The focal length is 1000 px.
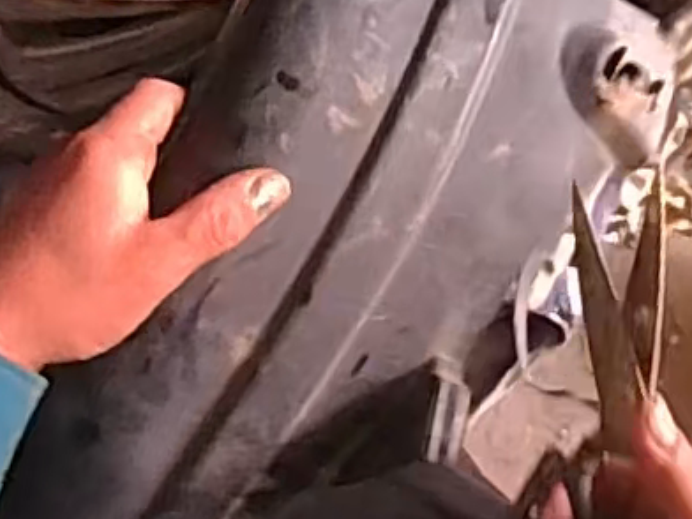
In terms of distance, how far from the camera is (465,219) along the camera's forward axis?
45.6 centimetres

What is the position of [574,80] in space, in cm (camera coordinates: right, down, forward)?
(10.6, -8.4, 47.1)

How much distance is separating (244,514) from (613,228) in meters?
0.486

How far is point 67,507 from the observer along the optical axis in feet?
1.543

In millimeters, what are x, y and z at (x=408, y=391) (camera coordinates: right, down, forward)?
(29, 61, 465)

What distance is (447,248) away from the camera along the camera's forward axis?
0.456 m

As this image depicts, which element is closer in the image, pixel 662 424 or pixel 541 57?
pixel 662 424

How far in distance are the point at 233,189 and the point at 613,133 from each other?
0.601 ft

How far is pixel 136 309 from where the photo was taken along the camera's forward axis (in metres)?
0.416

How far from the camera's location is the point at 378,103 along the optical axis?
44.8 cm

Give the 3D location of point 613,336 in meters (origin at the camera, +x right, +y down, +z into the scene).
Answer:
(0.117, 0.034, 0.448)

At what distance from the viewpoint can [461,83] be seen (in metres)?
0.455

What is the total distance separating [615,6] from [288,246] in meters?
0.213

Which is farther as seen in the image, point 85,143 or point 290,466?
point 290,466

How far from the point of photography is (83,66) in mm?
627

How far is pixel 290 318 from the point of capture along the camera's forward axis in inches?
17.47

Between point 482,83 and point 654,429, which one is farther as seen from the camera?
point 482,83

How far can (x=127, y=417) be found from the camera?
1.474ft

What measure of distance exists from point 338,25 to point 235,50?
0.049 m

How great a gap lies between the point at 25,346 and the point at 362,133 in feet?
0.563
